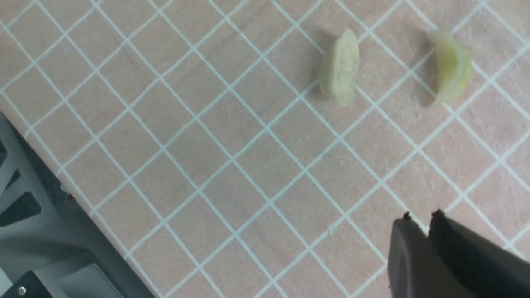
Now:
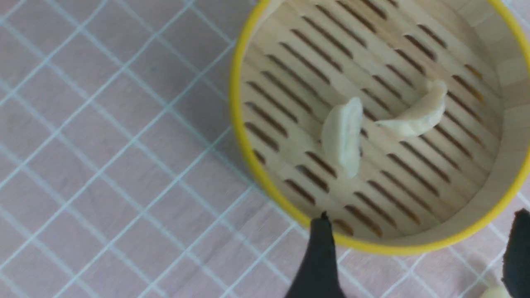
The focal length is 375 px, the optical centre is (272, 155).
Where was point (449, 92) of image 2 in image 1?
out of view
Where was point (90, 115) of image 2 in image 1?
out of view
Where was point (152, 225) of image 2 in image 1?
out of view
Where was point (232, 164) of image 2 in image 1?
out of view
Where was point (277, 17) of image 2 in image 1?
out of view
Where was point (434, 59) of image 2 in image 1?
out of view
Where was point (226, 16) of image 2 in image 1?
out of view
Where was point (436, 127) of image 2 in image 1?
out of view
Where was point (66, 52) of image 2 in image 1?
out of view
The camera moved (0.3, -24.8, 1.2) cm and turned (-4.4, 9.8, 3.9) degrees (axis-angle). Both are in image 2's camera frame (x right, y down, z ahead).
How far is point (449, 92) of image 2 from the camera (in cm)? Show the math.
In image 1: out of view, so can't triangulate
Estimated depth ≈ 30.1 cm
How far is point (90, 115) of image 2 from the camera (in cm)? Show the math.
In image 1: out of view, so can't triangulate
Estimated depth ≈ 31.3 cm
